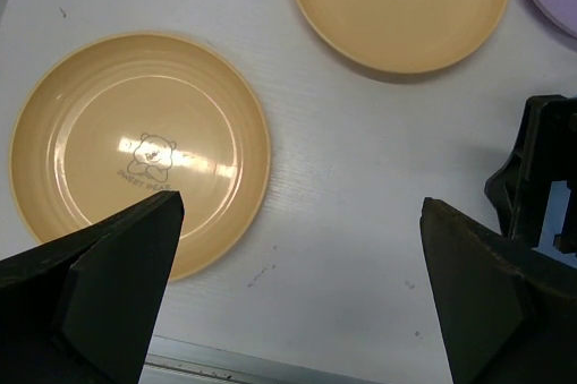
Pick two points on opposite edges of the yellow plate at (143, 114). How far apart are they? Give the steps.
Actual size ≈ 19.7 cm
Edges: (20, 114), (266, 184)
Size in the image = √((266 - 20)² + (184 - 114)²) = 256 px
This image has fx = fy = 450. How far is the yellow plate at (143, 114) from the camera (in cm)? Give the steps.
Depth = focal length · actual size / size in the image = 450 · 19.7 / 256 = 34.6 cm
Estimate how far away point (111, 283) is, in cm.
10.2
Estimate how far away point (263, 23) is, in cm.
39.1
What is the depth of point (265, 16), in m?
0.392
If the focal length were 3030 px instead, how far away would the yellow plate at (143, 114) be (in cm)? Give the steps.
Depth = focal length · actual size / size in the image = 3030 · 19.7 / 256 = 233.2 cm
